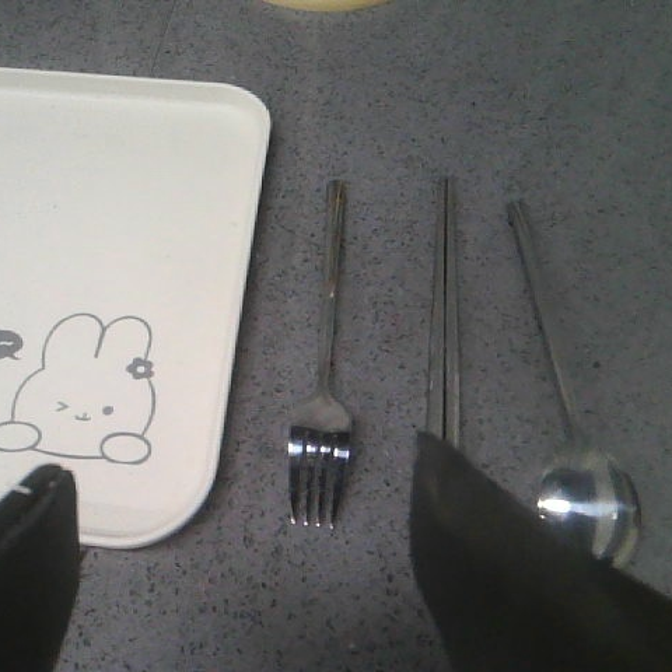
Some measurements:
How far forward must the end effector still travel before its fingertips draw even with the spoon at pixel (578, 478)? 13.4 cm in the pointing direction.
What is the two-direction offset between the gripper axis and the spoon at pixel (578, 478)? You'd move 12.9 cm to the right and 8.1 cm down.
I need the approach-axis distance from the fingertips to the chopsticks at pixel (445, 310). Around 20.2 cm forward.
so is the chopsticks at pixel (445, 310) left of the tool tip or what no
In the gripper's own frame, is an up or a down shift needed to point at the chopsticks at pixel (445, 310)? It's down.
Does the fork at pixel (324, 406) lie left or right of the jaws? Confirmed: right.
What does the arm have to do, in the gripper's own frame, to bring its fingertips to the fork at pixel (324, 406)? The TCP reaches the fork at pixel (324, 406) after a tool-frame translation of 3.3 cm to the right, 6.3 cm down and 15.6 cm forward.
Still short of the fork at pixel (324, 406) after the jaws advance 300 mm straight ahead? no
